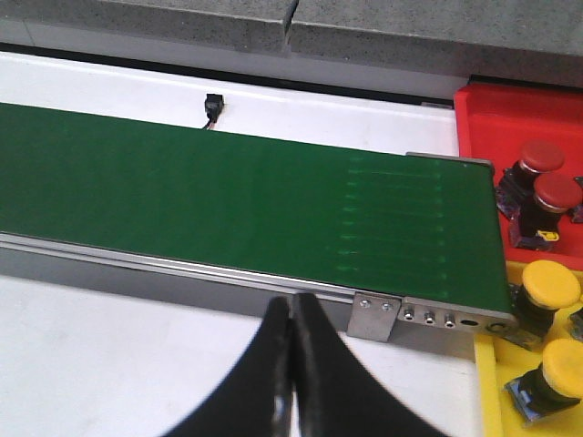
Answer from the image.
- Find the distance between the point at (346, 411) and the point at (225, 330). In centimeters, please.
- About 32.6cm
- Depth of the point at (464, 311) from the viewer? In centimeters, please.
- About 31.1cm
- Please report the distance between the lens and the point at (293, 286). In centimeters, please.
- About 33.2cm
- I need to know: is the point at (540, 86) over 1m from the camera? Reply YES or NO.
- NO
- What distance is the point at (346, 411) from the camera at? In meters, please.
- About 0.065m
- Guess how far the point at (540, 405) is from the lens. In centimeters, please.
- About 30.4cm
